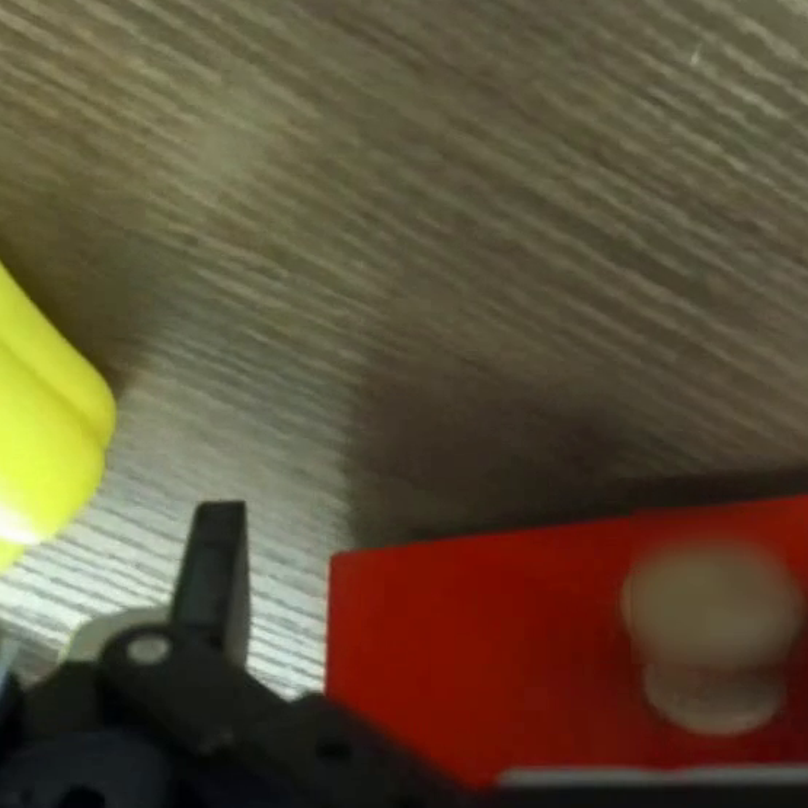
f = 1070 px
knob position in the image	(718, 631)
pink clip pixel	No pink clip in view.
